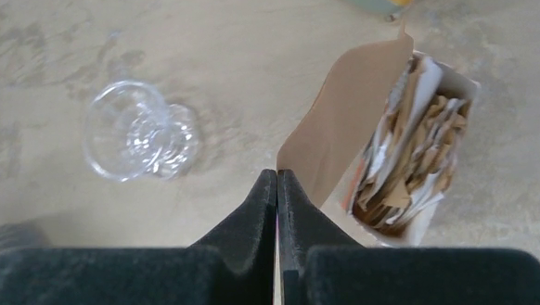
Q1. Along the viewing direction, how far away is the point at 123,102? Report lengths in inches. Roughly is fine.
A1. Depth: 21 inches.

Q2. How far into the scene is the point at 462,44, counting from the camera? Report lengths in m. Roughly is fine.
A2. The depth is 0.41 metres.

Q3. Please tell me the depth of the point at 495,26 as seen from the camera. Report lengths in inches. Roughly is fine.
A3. 16 inches from the camera.

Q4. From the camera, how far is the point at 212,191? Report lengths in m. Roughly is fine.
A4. That's 0.47 metres.

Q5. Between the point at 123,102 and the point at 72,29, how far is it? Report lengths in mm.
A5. The distance is about 148 millimetres.

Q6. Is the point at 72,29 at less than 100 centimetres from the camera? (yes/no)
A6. yes

